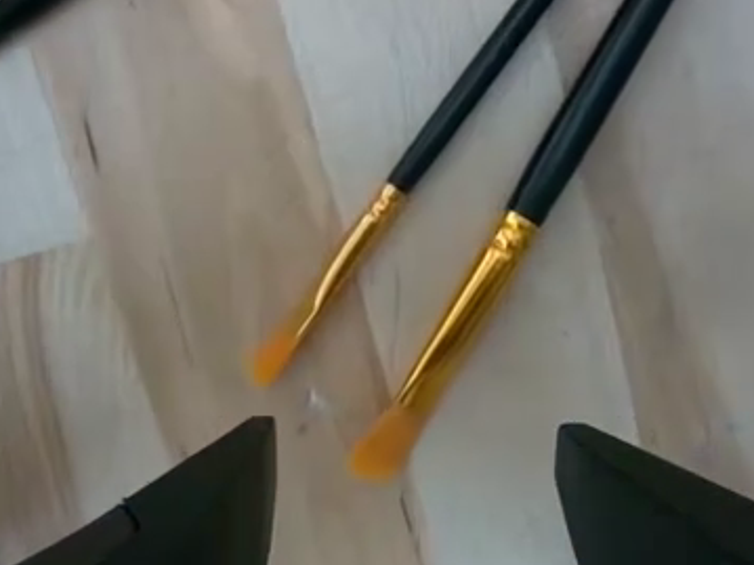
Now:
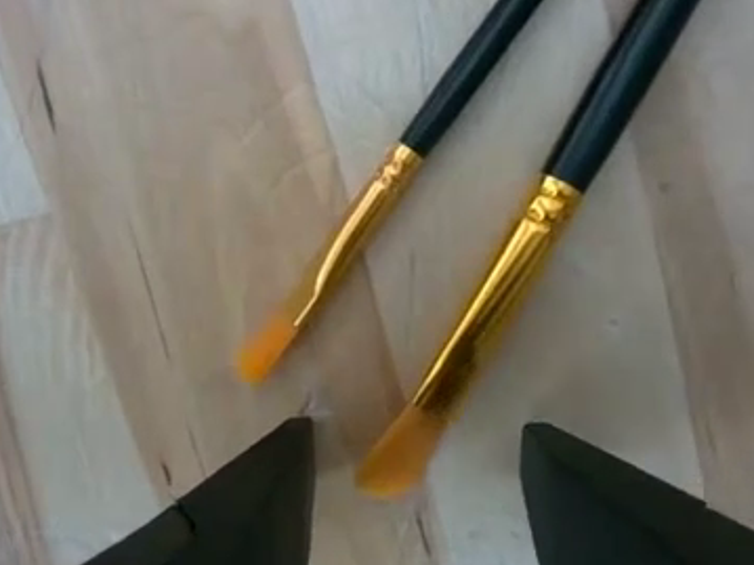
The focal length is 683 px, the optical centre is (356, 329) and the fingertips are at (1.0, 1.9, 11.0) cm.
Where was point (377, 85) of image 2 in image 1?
[368, 131]
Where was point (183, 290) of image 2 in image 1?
[202, 306]
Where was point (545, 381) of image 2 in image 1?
[511, 384]
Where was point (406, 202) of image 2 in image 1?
[393, 231]
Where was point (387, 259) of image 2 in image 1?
[377, 279]
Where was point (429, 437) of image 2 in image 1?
[412, 431]
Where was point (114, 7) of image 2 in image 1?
[149, 68]
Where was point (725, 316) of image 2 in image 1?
[662, 329]
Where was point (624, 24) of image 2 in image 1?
[573, 86]
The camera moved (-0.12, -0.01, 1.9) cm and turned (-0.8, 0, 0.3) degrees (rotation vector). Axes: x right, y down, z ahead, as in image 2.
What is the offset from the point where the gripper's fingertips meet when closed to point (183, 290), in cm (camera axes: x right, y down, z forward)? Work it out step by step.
Same point in image 1: (202, 306)
Lens distortion: small
Without the rotation = (202, 306) rotated by (0.8, 0, -0.3) degrees = (202, 297)
Disparity in x = 202 - 183 = 19 px
Pixels from centre = 202 - 356 = -154 px
Depth = (focal length * move right - pixels from centre * move ahead) / disparity = (683 * (-0.12) - (-154) * 1.9) / 19 = (-81.96 - (-292.6)) / 19 = 210.64 / 19 = 11.1 cm
Right of the camera = (x - centre x) * depth / focal length = (183 - 356) * 11.1 / 683 = -2.8 cm
Down from the camera = (y - centre y) * depth / focal length = (290 - 329) * 11.1 / 683 = -0.6 cm
Offset = (right, down, depth) - fingertips = (-2.8, -0.6, 11.1) - (1.0, 1.9, 11.0) = (-3.8, -2.5, 0.1) cm
Would closing now pinch that exact spot? no
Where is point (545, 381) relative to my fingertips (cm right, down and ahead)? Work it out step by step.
Same point in image 1: (511, 384)
Lens distortion: small
Without the rotation = (511, 384) rotated by (0.8, 0, -0.3) degrees = (511, 374)
Disparity in x = 511 - 545 = -34 px
Pixels from centre = 511 - 356 = 155 px
Depth = (focal length * move right - pixels from centre * move ahead) / disparity = (683 * (-0.12) - 155 * 1.9) / (-34) = (-81.96 - 294.5) / (-34) = -376.46 / (-34) = 11.1 cm
Right of the camera = (x - centre x) * depth / focal length = (545 - 356) * 11.1 / 683 = 3.1 cm
Down from the camera = (y - centre y) * depth / focal length = (381 - 329) * 11.1 / 683 = 0.8 cm
Offset = (right, down, depth) - fingertips = (3.1, 0.8, 11.1) - (1.0, 1.9, 11.0) = (2.1, -1.1, 0.1) cm
Would closing now pinch that exact spot? maybe
